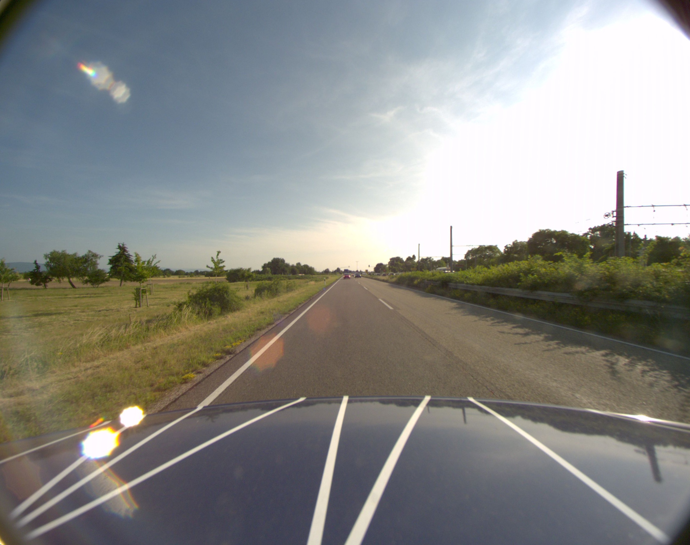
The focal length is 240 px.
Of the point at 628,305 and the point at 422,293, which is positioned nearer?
the point at 628,305

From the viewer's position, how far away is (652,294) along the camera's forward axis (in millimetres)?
5085

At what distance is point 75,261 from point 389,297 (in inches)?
2519

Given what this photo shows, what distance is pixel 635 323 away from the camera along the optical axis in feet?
17.6

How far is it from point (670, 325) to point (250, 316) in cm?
1173

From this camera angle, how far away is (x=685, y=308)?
457cm

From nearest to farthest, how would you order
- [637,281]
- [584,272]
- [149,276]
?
[637,281]
[584,272]
[149,276]

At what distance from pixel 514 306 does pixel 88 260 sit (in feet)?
231

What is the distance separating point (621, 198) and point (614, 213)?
129cm

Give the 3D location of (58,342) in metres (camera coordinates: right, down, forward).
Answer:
(-11.28, 2.63, 9.50)

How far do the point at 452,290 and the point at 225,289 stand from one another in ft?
43.0

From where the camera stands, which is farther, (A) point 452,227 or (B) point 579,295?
(A) point 452,227

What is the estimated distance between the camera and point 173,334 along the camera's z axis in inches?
370

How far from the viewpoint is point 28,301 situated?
24.2m

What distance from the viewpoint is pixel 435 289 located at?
16.7 m

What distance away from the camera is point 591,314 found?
21.8 ft

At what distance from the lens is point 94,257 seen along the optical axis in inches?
1950

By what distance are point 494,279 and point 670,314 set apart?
210 inches

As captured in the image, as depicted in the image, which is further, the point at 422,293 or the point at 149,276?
the point at 149,276

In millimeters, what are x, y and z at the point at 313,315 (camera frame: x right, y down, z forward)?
(-1325, 1624, 9738)

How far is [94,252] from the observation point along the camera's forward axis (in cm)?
4937

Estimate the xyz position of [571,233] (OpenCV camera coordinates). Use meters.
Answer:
(34.70, -6.47, 37.35)

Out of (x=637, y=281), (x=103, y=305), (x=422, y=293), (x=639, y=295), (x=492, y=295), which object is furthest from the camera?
(x=103, y=305)
